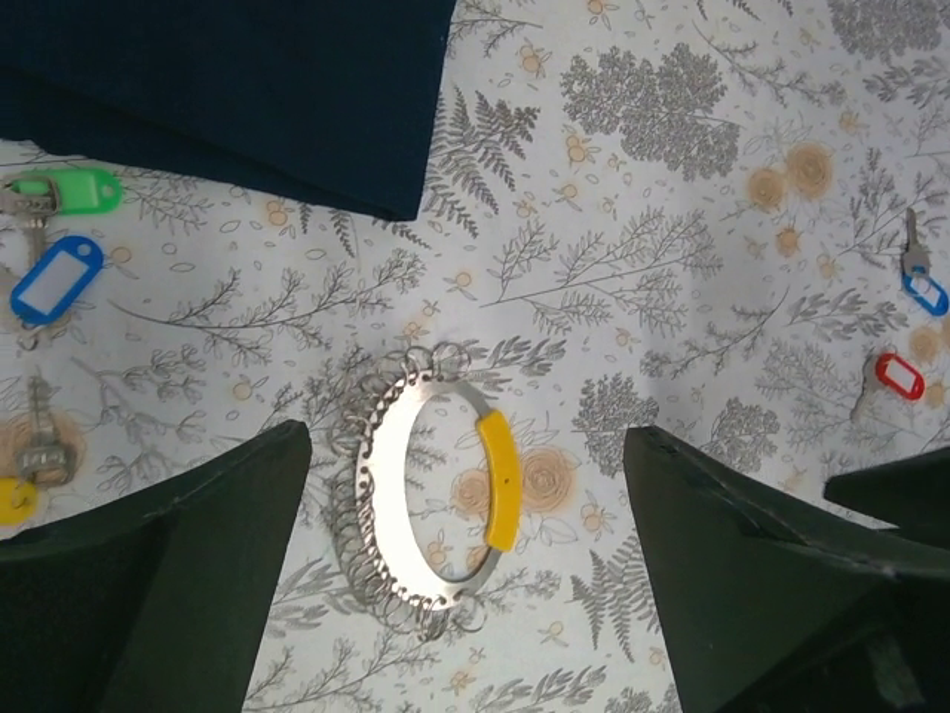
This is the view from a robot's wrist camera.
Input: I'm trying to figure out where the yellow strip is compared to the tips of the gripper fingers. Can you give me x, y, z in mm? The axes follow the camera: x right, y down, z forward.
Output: (15, 50, 186)
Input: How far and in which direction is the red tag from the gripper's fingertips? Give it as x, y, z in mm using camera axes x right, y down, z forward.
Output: (313, -10, 269)
